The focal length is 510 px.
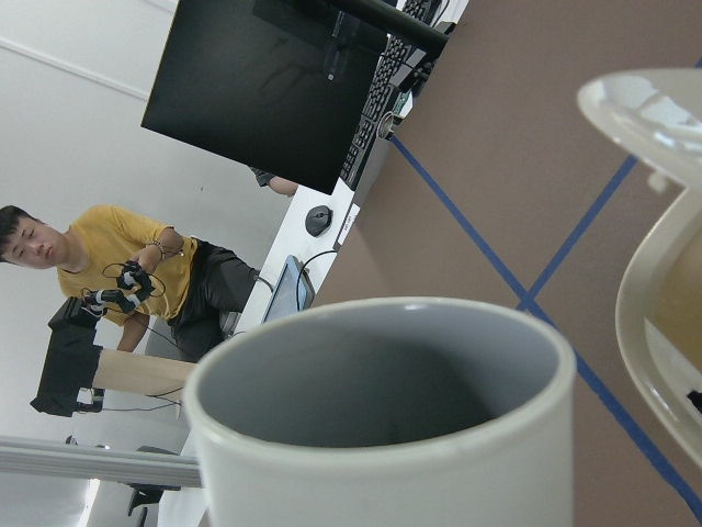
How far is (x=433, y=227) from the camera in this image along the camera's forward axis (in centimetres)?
61.8

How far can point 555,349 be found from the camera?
115mm

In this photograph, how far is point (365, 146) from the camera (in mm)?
1099

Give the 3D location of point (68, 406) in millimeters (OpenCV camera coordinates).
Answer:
(-948, 484, 1690)

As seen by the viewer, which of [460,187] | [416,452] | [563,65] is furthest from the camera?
[460,187]

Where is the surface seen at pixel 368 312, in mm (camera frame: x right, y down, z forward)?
(4, 14, 145)

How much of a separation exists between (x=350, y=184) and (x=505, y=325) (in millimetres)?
1018

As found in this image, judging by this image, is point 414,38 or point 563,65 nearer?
point 563,65

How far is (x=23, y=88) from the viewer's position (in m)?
2.296

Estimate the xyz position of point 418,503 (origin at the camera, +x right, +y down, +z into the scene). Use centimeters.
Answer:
(1.1, 3.9, 8.2)

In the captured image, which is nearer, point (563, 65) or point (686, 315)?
point (686, 315)

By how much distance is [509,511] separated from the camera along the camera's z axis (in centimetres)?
8.8

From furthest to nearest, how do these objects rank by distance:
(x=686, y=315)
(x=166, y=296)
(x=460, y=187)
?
(x=166, y=296), (x=460, y=187), (x=686, y=315)

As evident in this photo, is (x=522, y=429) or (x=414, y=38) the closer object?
(x=522, y=429)

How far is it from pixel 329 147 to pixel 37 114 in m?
2.156

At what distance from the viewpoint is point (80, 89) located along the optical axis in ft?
7.748

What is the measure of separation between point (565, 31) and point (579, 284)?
10.39 inches

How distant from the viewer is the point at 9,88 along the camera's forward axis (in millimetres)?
2280

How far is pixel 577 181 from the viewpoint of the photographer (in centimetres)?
43.6

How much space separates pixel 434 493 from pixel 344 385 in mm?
68

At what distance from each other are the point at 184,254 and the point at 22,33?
3.958ft

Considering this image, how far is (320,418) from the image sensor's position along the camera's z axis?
14.6 cm

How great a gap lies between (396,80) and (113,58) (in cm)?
193.7
